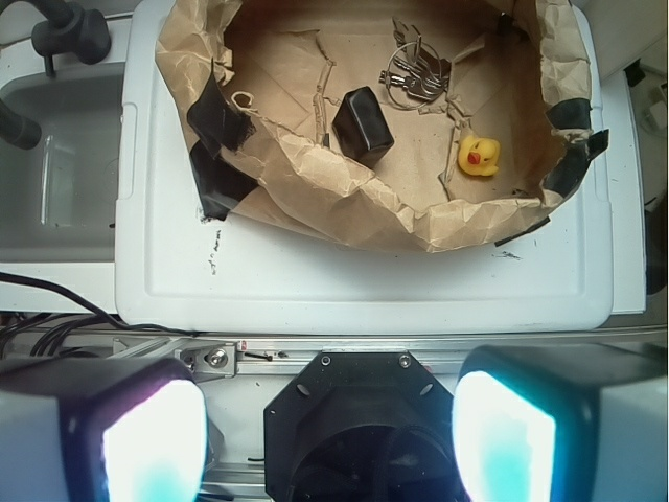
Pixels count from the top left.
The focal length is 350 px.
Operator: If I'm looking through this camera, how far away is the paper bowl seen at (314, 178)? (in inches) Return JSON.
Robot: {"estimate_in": 7.1}
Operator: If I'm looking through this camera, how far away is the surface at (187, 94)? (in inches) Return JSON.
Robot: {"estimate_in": 7.7}
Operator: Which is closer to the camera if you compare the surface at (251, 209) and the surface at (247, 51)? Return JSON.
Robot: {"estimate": "surface at (251, 209)"}
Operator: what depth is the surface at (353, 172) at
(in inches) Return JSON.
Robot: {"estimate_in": 7.1}
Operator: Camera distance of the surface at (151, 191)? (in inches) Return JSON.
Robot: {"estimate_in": 11.5}
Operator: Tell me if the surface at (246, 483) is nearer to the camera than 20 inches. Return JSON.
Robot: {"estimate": true}
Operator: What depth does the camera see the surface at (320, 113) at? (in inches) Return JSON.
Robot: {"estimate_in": 11.4}
